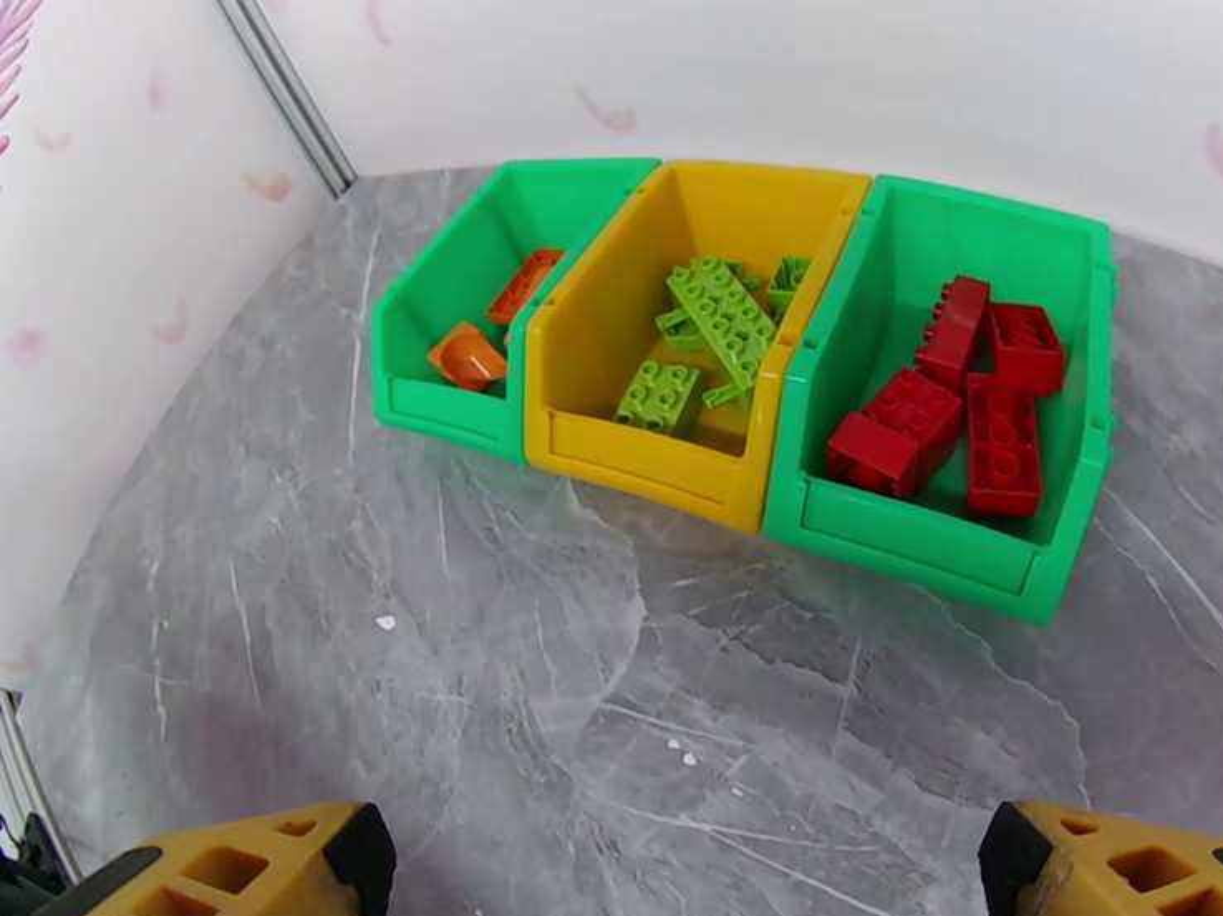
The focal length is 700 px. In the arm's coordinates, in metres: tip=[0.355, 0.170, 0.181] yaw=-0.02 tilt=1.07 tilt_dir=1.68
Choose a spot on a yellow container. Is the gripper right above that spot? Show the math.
Yellow container: pixel (753, 214)
Where the gripper would land: (790, 884)
Error right in the image ≈ 0.014 m (measured parallel to the ground, though from here the point appears left of the landing spot)
Error up in the image ≈ 0.317 m
Image right, in the arm's axes = (cos(yaw), sin(yaw)) = (cos(-0.02), sin(-0.02)) = (1.000, -0.020)
Image up, in the arm's axes = (-sin(yaw), cos(yaw)) = (0.020, 1.000)
Move = error right × image right + error up × image up = 0.014 × (1.000, -0.020) + 0.317 × (0.020, 1.000) = (0.020, 0.317) m
Target = tip + move = (0.355, 0.170) + (0.020, 0.317) = (0.375, 0.487) m
Length of the move = √(0.020² + 0.317²) = 0.318 m
Lined up (within 0.02 m)? 0.318 ≥ 0.02, so no
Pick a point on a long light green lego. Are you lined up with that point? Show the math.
Long light green lego: pixel (706, 289)
Where the gripper would land: (790, 884)
Error right in the image ≈ -0.016 m
Error up in the image ≈ 0.275 m
Image right, in the arm's axes = (cos(yaw), sin(yaw)) = (cos(-0.02), sin(-0.02)) = (1.000, -0.020)
Image up, in the arm's axes = (-sin(yaw), cos(yaw)) = (0.020, 1.000)
Move = error right × image right + error up × image up = -0.016 × (1.000, -0.020) + 0.275 × (0.020, 1.000) = (-0.010, 0.275) m
Target = tip + move = (0.355, 0.170) + (-0.010, 0.275) = (0.345, 0.445) m
Length of the move = √((-0.010)² + 0.275²) = 0.275 m
Lined up (within 0.02 m)? 0.275 ≥ 0.02, so no
